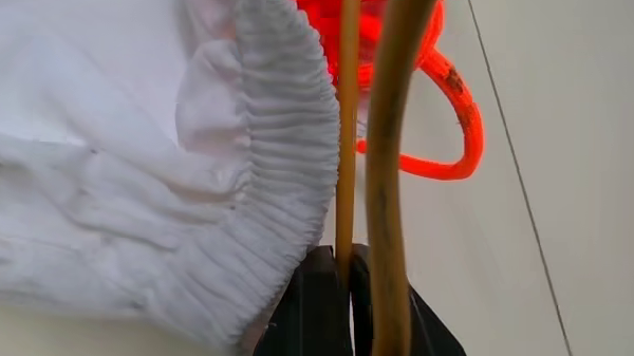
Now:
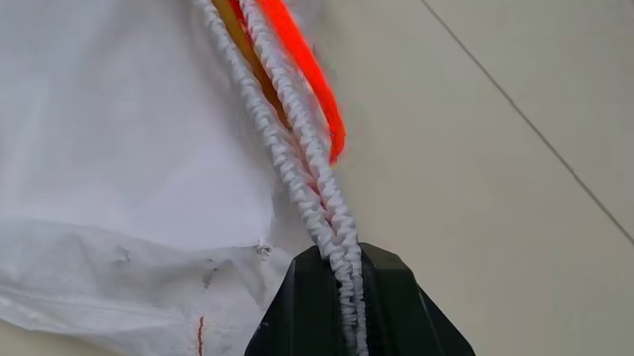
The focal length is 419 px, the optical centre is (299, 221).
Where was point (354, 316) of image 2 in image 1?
moved
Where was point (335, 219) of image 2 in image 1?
moved
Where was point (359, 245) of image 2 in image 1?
on the gripper
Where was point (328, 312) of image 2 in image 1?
on the gripper
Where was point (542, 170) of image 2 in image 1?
[508, 276]
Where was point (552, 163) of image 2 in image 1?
[520, 269]
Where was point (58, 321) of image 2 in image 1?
out of view
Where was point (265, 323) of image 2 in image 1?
on the gripper
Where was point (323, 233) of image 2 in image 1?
moved
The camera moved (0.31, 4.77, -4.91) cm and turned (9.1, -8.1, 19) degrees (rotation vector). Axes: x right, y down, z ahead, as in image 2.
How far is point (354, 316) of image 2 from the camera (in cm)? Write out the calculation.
Same point in image 1: it moved, so can't triangulate
Depth ≈ 7.4 cm
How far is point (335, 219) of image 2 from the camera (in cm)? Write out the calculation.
Same point in image 1: it moved, so can't triangulate
Depth ≈ 8.1 cm
